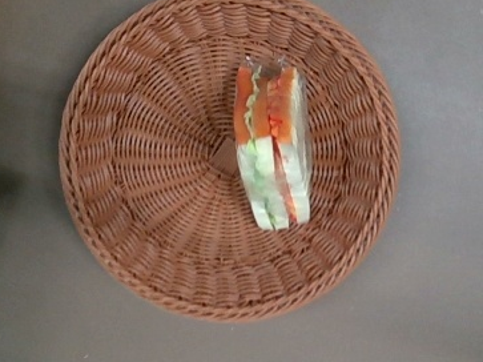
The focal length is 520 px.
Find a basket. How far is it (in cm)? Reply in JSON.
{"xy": [135, 220], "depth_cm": 50.0}
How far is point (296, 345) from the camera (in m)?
0.542
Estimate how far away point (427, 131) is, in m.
0.492
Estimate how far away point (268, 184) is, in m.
0.404
